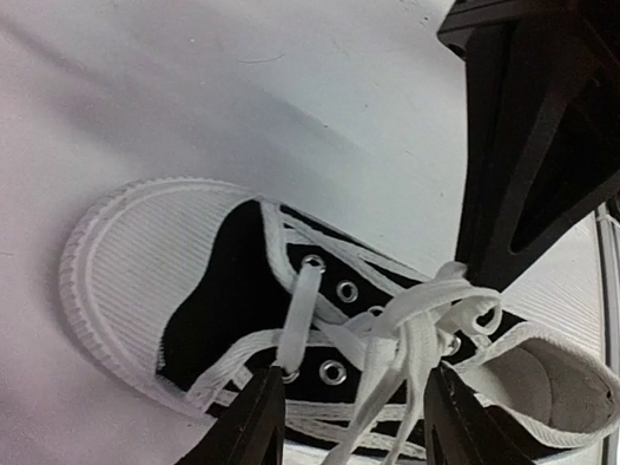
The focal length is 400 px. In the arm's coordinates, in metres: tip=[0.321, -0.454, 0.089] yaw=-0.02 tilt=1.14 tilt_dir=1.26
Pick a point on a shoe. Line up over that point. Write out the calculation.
Shoe: pixel (200, 282)
Where the gripper would land: (315, 390)
Error right in the image ≈ -0.039 m
Error up in the image ≈ 0.032 m
Image right, in the arm's axes = (cos(yaw), sin(yaw)) = (cos(-0.02), sin(-0.02)) = (1.000, -0.020)
Image up, in the arm's axes = (-sin(yaw), cos(yaw)) = (0.020, 1.000)
Move = error right × image right + error up × image up = -0.039 × (1.000, -0.020) + 0.032 × (0.020, 1.000) = (-0.038, 0.033) m
Target = tip + move = (0.321, -0.454) + (-0.038, 0.033) = (0.283, -0.421) m
Distance to move = √((-0.038)² + 0.033²) = 0.050 m
Lined up already (within 0.02 m)? 0.050 ≥ 0.02, so no
